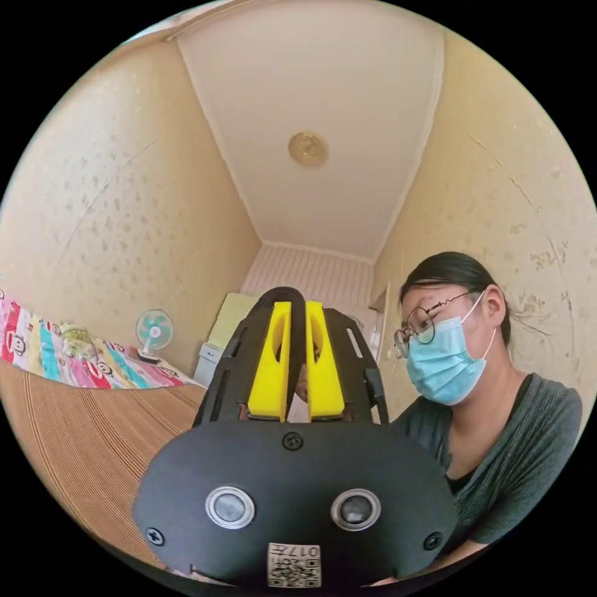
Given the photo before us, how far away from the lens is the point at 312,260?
3579 mm

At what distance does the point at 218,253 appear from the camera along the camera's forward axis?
8.619 feet

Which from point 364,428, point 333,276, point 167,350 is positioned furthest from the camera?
point 333,276

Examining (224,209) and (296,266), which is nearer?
(224,209)

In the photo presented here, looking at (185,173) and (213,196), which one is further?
(213,196)

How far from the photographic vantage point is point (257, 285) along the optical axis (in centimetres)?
343.6

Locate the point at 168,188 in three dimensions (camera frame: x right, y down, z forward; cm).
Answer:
(-150.6, -132.4, 138.9)

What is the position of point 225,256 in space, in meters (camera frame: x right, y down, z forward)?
(-1.304, -0.838, 2.818)

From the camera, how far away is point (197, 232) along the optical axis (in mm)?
2073

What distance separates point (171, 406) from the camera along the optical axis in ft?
2.629

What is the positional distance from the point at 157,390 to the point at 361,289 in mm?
3350

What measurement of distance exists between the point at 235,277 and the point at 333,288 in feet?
6.209

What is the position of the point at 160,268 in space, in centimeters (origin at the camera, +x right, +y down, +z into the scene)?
(-165.5, -43.1, 165.6)

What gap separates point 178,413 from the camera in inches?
30.01

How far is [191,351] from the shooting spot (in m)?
2.400

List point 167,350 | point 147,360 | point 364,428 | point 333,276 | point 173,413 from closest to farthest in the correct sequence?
point 364,428 < point 173,413 < point 147,360 < point 167,350 < point 333,276

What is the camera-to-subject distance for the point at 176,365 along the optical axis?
6.839 feet

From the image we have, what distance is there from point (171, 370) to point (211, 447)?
1.941m

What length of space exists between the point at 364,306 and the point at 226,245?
8.863ft

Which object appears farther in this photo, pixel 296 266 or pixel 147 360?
pixel 296 266

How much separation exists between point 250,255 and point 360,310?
2.505 m

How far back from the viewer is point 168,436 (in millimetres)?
518

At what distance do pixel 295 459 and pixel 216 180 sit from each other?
118.67 inches
